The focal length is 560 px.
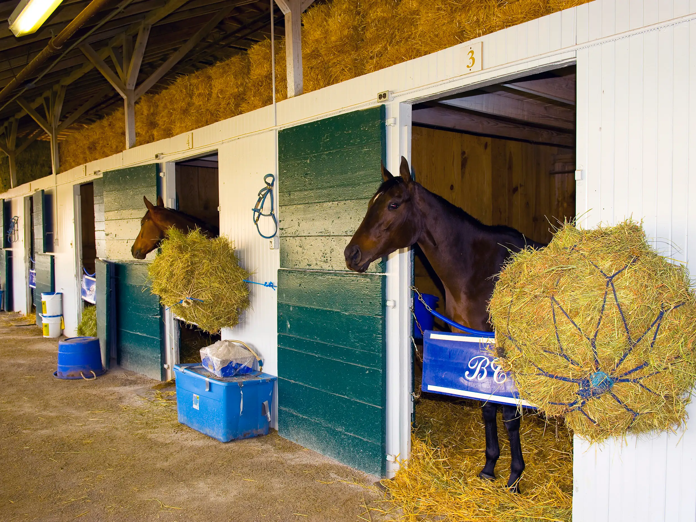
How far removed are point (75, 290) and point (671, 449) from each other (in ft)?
25.1

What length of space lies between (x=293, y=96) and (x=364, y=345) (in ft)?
5.76

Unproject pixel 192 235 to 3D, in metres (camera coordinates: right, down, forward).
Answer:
(-1.19, -0.20, 4.30)

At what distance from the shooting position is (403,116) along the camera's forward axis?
3.11m

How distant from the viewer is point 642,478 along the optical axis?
82.7 inches

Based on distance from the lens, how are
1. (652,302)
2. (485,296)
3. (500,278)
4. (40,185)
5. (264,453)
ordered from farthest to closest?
(40,185)
(264,453)
(485,296)
(500,278)
(652,302)

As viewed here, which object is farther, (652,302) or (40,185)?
(40,185)

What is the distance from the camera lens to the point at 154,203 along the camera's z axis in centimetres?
552

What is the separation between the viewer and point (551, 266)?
6.29ft

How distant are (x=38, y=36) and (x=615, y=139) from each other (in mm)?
4895

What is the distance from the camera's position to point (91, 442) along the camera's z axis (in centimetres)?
388

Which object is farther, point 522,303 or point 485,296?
point 485,296

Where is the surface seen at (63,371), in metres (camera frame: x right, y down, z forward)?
(-2.92, 1.14, 5.77)

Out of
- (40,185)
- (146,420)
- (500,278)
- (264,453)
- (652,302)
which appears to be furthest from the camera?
(40,185)

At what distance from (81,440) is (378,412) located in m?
2.20

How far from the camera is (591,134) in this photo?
88.0 inches

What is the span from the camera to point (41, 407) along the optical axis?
4.78 metres

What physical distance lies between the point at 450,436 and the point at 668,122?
7.66 ft

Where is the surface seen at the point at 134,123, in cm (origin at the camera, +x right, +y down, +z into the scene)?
(-226, -145, 596)

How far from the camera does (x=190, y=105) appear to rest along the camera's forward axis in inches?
206

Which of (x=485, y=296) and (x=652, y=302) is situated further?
(x=485, y=296)

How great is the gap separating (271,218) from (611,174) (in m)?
2.44

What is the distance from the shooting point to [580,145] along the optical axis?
2274 millimetres
